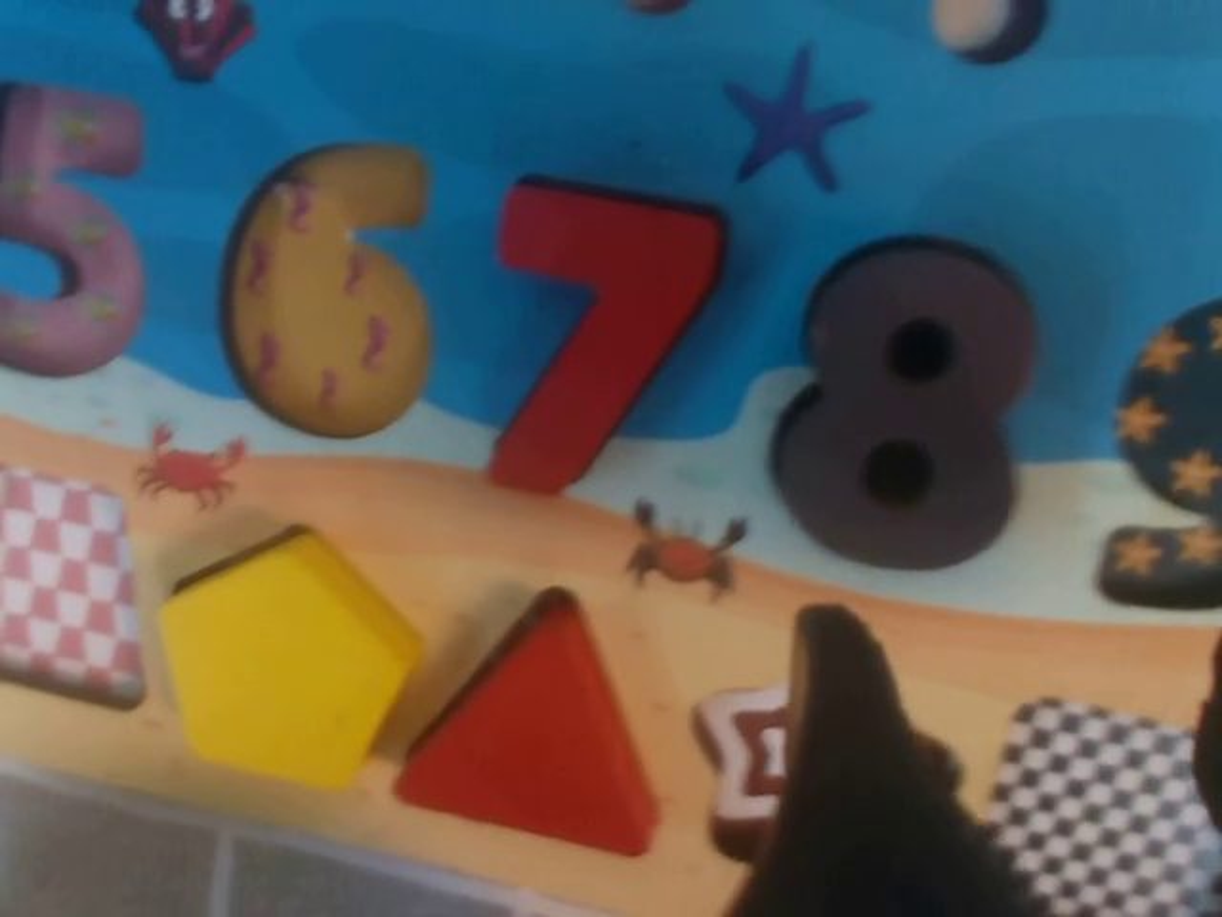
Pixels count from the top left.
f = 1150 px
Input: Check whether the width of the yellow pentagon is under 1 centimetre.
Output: No.
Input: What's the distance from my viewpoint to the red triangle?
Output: 16.0 centimetres.
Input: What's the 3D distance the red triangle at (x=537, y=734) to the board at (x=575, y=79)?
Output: 8.7 centimetres.
